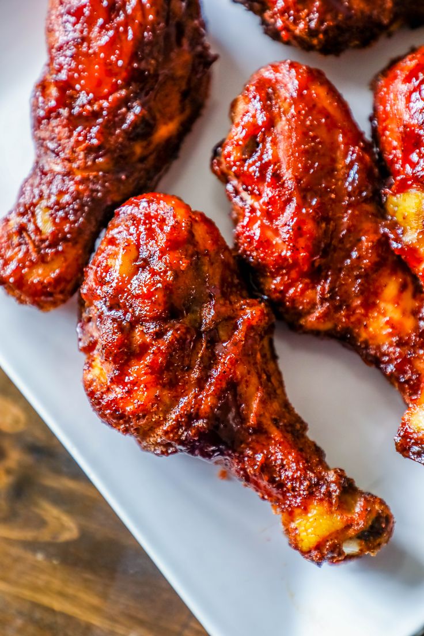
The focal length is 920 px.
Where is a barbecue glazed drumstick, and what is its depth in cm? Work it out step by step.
Position in the image: (209, 374)
Endpoints: (105, 237), (346, 555)
Apparent span = sqrt((346 - 105)**2 + (555 - 237)**2) = 399 px
Actual span ~ 11.8 cm
Distance from the camera = focal length * actual span / apparent span = 920 * 11.8 / 399 = 27.2 cm
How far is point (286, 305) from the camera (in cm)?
28.5
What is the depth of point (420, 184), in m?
0.278
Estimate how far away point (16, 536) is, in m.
0.334
